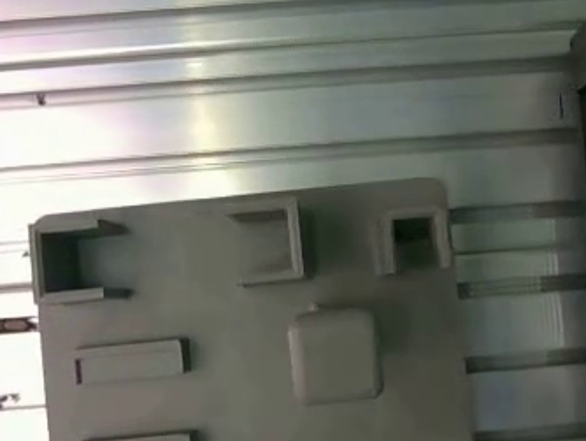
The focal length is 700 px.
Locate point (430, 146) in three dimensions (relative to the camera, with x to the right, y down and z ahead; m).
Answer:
(0.074, -0.039, 0.371)

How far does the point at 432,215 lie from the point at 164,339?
0.15 meters

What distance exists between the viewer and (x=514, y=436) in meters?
0.36

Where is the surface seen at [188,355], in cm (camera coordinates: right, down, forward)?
(-5.3, 7.0, 35.8)

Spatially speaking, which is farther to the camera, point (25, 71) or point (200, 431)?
point (25, 71)

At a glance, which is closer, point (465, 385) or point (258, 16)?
point (465, 385)

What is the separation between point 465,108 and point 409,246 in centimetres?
8.4

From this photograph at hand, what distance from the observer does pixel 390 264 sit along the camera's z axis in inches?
12.66

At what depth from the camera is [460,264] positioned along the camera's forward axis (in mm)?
365

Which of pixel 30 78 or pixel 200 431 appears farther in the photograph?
pixel 30 78

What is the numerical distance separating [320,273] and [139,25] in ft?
0.54

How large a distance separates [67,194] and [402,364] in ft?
0.65

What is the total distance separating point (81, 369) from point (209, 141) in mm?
135

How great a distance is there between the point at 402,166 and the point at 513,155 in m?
0.06

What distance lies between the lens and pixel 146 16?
38.6cm

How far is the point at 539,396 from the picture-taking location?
356 mm

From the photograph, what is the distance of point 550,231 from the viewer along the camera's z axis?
36.4 centimetres

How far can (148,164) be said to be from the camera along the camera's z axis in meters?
0.38

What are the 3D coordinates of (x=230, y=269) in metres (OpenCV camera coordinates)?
(-0.032, 0.026, 0.362)

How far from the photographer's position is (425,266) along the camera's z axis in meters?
0.35

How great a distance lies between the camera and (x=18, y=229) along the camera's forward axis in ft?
1.24
